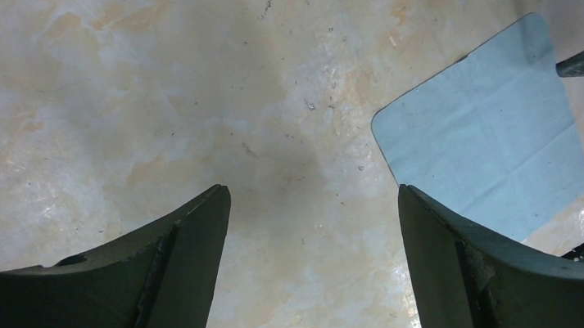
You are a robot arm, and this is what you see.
<question>The gripper must shift which way to line up with the light blue cloth at x=477, y=137, left or right?</question>
<answer>Right</answer>
<question>How far does the hand have to reach forward to get level with the light blue cloth at x=477, y=137? Measure in cm.</question>
<answer>About 6.7 centimeters</answer>
